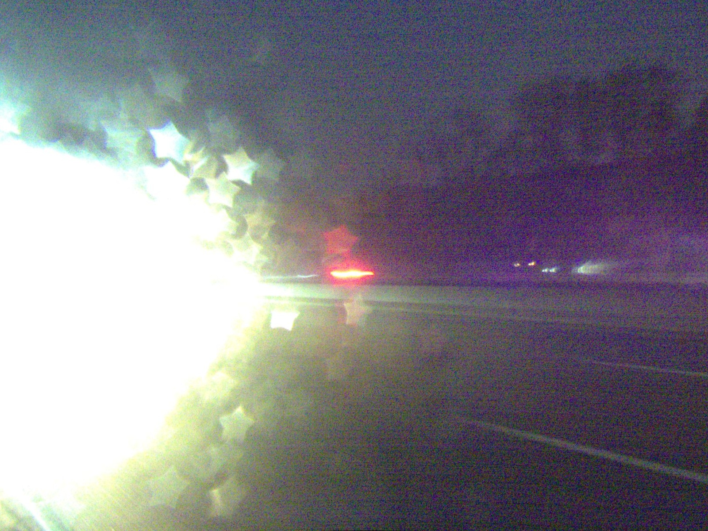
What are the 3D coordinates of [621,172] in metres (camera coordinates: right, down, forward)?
(26.22, -8.83, 42.10)

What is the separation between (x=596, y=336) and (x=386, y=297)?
27.2 feet

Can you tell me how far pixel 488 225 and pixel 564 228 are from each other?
711 cm

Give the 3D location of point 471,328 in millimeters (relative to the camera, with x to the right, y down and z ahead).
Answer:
(2979, 1568, 11085)

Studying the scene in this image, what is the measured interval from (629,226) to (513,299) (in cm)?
2754

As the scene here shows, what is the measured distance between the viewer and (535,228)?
39.9m

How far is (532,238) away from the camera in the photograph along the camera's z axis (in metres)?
40.0

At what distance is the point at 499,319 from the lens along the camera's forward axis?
1327 cm

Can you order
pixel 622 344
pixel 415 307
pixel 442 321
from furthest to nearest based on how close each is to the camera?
pixel 415 307, pixel 442 321, pixel 622 344

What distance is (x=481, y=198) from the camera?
146 ft

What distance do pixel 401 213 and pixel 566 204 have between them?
72.3 ft

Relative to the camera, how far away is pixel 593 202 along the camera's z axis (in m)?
35.6

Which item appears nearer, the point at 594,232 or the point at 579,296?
the point at 579,296

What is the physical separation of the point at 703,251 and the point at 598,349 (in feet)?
100

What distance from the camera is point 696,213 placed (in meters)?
32.0

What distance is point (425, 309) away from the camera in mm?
15304

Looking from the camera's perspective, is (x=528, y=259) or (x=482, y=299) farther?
(x=528, y=259)

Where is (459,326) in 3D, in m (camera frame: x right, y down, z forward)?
(2.83, 1.58, 11.71)

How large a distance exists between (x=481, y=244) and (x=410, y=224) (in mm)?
11698

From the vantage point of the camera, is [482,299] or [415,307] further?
[415,307]

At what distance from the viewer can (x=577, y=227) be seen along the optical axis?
120 ft

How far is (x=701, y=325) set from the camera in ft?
32.3

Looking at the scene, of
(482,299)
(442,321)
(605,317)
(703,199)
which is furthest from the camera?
(703,199)
